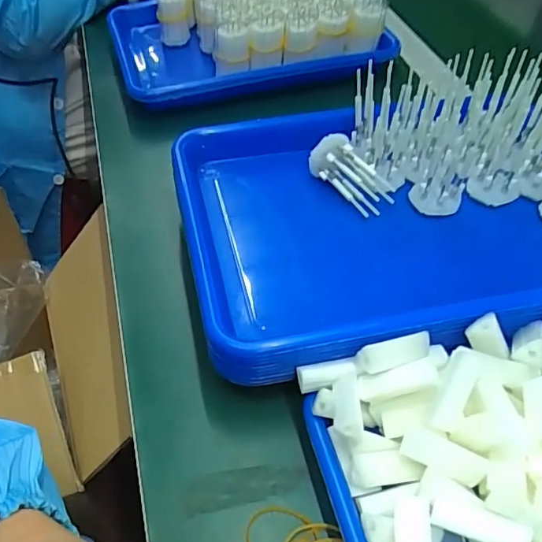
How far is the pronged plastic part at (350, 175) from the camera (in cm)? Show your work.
Endpoints: (315, 145), (379, 215)
Real span ~ 7.8 cm
Span in pixels = sqrt((379 - 315)**2 + (215 - 145)**2) = 95 px
Focal length ~ 510 px
Distance = focal length * real span / span in pixels = 510 * 7.8 / 95 = 41.9 cm
